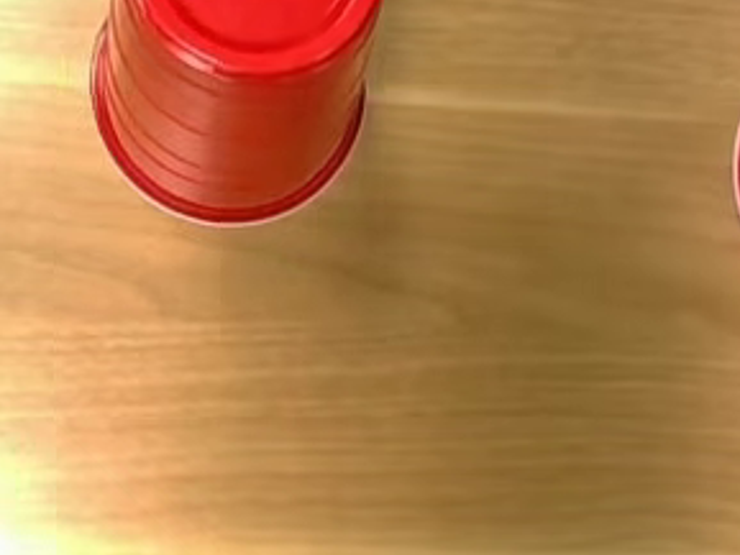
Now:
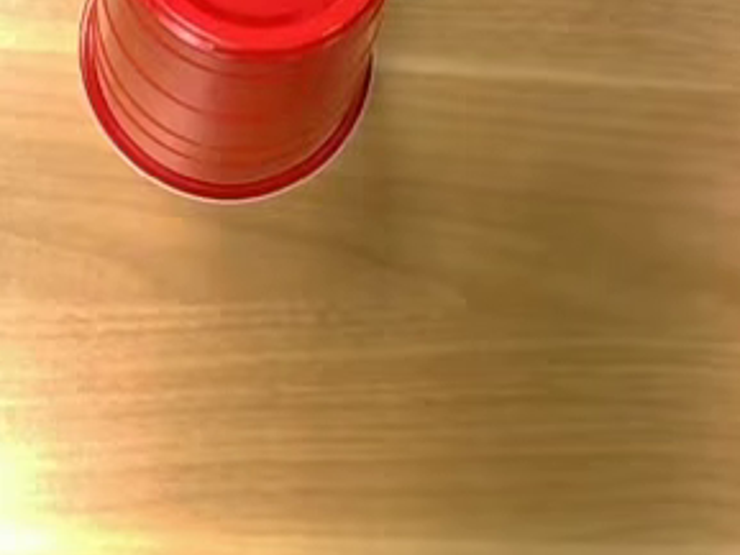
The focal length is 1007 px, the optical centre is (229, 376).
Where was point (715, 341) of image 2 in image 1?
[695, 357]
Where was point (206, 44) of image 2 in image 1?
[210, 68]
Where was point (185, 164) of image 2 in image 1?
[189, 188]
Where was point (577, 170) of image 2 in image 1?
[559, 195]
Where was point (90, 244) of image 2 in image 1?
[99, 265]
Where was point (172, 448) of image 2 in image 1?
[177, 460]
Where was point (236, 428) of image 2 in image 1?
[238, 440]
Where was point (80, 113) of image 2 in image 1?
[90, 143]
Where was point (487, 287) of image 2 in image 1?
[476, 306]
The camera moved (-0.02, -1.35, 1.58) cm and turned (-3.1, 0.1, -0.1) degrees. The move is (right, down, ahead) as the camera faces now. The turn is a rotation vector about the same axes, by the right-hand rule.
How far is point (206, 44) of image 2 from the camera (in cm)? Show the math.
Same point in image 1: (210, 68)
Lens distortion: small
Corrected for the turn = (210, 68) rotated by (3.1, -0.1, 0.1) degrees = (208, 7)
Parallax in y = 7 - 44 = -37 px
Pixels from centre = 7 - 376 = -369 px
Depth = (focal length * move down - pixels from centre * move ahead) / parallax = (1007 * (-1.35) - (-369) * 1.58) / (-37) = (-1359.45 - (-583.02)) / (-37) = -776.43 / (-37) = 21.0 cm
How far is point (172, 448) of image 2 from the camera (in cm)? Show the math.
Same point in image 1: (177, 460)
Lens distortion: small
Corrected for the turn = (177, 460) rotated by (3.1, -0.1, 0.1) degrees = (175, 405)
Parallax in y = 405 - 448 = -43 px
Pixels from centre = 405 - 376 = 29 px
Depth = (focal length * move down - pixels from centre * move ahead) / parallax = (1007 * (-1.35) - 29 * 1.58) / (-43) = (-1359.45 - 45.82) / (-43) = -1405.27 / (-43) = 32.7 cm
